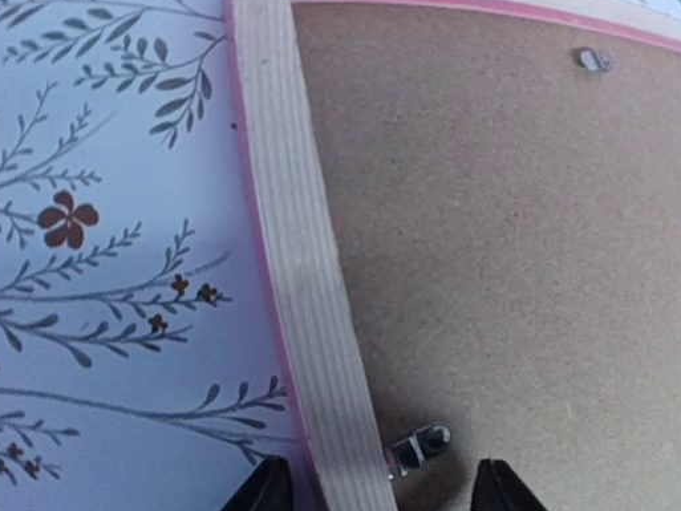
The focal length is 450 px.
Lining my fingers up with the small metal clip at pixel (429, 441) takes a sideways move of 1.1 centimeters to the right.
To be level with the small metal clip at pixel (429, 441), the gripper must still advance 1.0 centimeters.
